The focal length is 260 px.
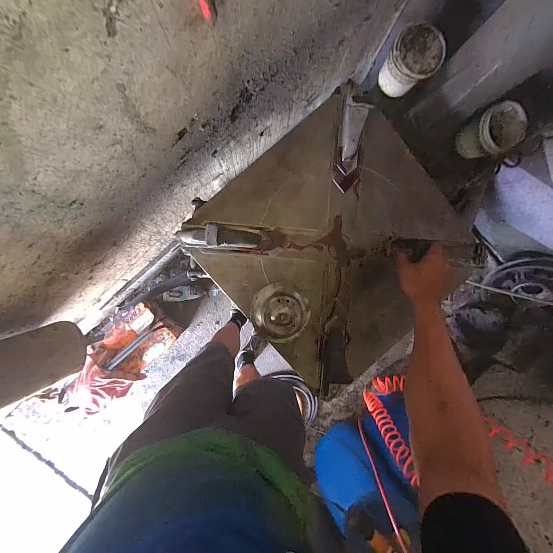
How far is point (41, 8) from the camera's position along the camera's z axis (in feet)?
0.72

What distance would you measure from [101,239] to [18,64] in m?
0.41

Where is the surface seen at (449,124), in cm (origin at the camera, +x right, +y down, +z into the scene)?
(51.1, -44.8, 76.8)

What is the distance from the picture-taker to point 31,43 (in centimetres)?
23.3

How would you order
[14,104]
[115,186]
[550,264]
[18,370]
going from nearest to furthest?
1. [14,104]
2. [115,186]
3. [18,370]
4. [550,264]

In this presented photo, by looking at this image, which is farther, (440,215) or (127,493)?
(440,215)

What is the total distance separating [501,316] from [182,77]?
1879 mm

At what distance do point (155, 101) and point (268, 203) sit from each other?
0.29 metres

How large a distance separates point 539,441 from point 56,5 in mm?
1880

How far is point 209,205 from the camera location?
23.31 inches

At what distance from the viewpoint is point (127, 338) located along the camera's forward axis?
111.9cm

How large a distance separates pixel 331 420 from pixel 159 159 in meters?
1.47

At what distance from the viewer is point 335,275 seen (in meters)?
0.64

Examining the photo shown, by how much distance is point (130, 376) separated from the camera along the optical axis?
1097mm

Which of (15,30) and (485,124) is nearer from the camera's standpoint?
(15,30)

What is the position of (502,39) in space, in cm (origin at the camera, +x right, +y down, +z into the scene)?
(48.1, -50.4, 55.3)

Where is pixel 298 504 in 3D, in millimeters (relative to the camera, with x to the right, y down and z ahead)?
(35, 363, 413)

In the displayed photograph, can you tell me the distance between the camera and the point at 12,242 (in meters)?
0.41

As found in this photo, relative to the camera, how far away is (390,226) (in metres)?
0.66

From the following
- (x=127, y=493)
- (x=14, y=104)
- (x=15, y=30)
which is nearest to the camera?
(x=15, y=30)

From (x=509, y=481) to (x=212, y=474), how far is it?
4.516 feet

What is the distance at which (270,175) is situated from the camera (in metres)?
0.61
